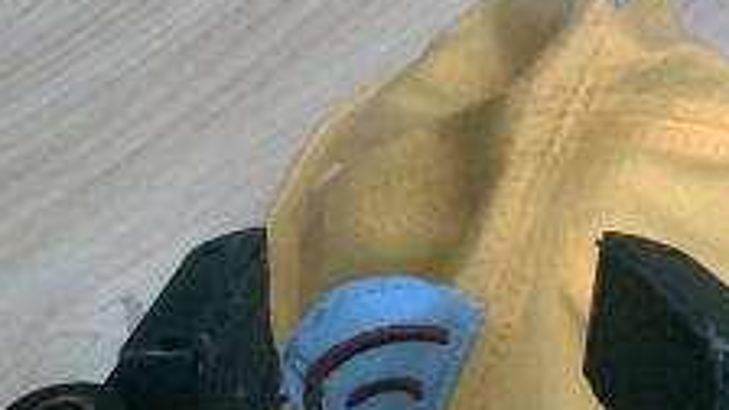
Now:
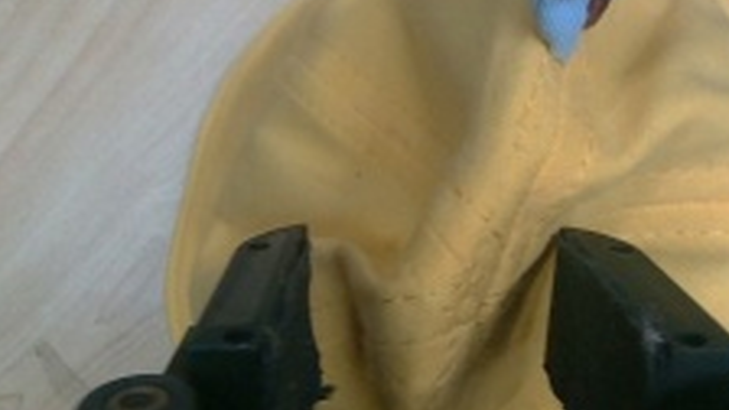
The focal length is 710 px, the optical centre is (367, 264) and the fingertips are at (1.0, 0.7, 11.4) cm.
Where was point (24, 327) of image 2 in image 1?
[118, 278]
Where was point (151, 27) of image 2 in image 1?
[281, 77]
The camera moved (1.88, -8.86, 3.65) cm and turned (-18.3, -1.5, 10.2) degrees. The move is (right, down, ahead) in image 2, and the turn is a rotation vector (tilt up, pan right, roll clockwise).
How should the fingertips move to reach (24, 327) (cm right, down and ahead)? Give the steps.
Same point in image 1: (118, 278)
Lens distortion: small
With the camera's turn undone = (118, 278) rotated by (18.3, 1.5, -10.2) degrees = (116, 92)
Shift in y = 92 - 327 = -235 px
Pixels from centre = 92 - 264 = -172 px
Depth = (focal length · move down - pixels from centre · move ahead) / shift = (710 · (-8.86) - (-172) · 3.65) / (-235) = (-6290.6 - (-627.8)) / (-235) = -5662.8 / (-235) = 24.1 cm
Right of the camera = (x - centre x) · depth / focal length = (24 - 367) · 24.1 / 710 = -11.6 cm
Down from the camera = (y - centre y) · depth / focal length = (327 - 264) · 24.1 / 710 = 2.1 cm
From the fingertips = (right, down, depth) - fingertips = (-11.6, 2.1, 24.1) - (1.0, 0.7, 11.4) = (-12.6, 1.4, 12.7) cm
Between the fingers? no
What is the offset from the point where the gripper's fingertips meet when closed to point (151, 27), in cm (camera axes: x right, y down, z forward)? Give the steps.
Same point in image 1: (281, 77)
Lens distortion: small
With the camera's turn undone = (281, 77) rotated by (18.3, 1.5, -10.2) degrees = (230, -175)
Shift in y = -175 - 27 = -202 px
Pixels from centre = -175 - 264 = -439 px
Depth = (focal length · move down - pixels from centre · move ahead) / shift = (710 · (-8.86) - (-439) · 3.65) / (-202) = (-6290.6 - (-1602.35)) / (-202) = -4688.25 / (-202) = 23.2 cm
Right of the camera = (x - centre x) · depth / focal length = (151 - 367) · 23.2 / 710 = -7.1 cm
Down from the camera = (y - centre y) · depth / focal length = (27 - 264) · 23.2 / 710 = -7.7 cm
From the fingertips = (right, down, depth) - fingertips = (-7.1, -7.7, 23.2) - (1.0, 0.7, 11.4) = (-8.1, -8.4, 11.8) cm
Between the fingers? no
